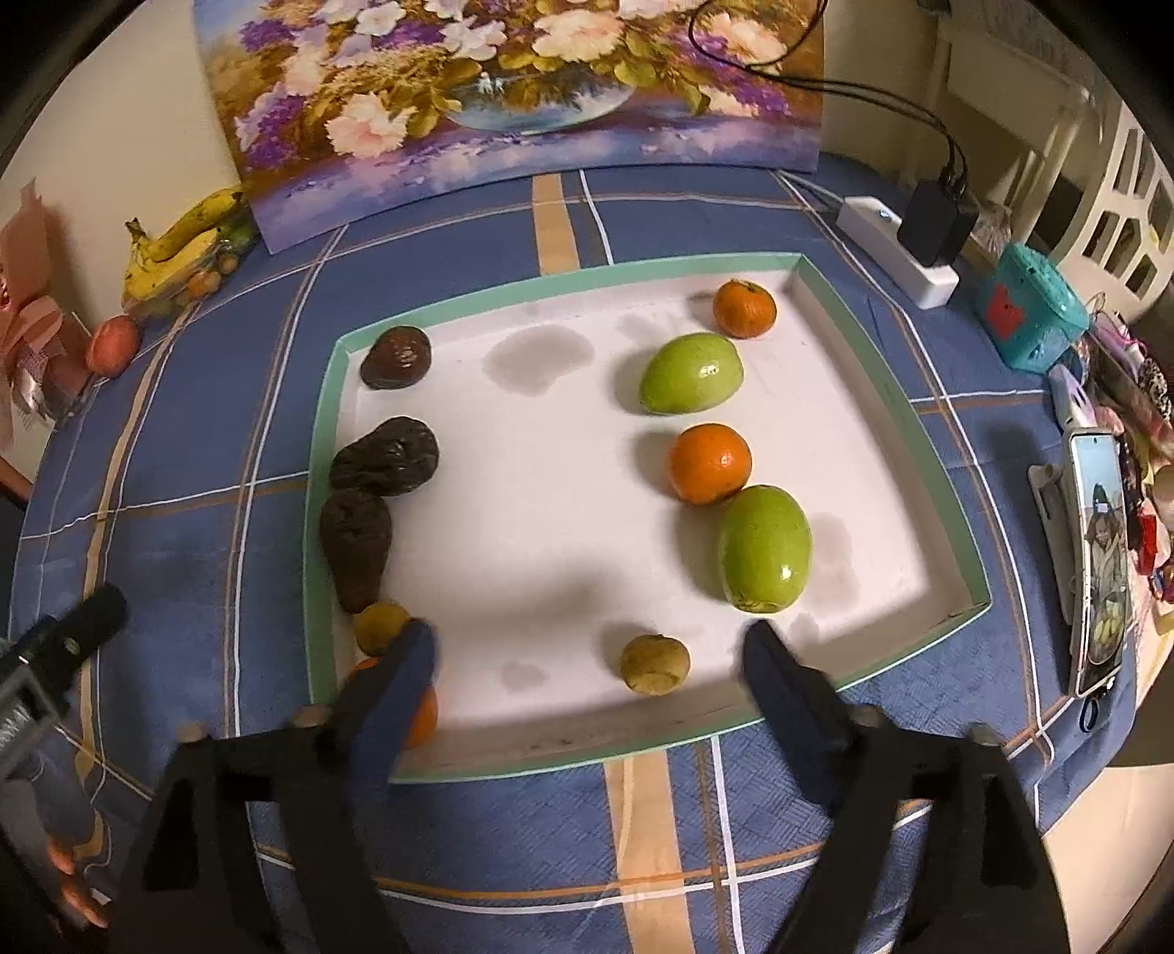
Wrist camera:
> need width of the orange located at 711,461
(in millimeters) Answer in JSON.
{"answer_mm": 35}
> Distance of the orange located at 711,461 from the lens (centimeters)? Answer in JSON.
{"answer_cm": 17}
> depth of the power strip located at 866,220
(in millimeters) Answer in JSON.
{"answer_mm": 259}
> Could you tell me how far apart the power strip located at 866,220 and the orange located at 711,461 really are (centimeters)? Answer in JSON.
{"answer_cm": 29}
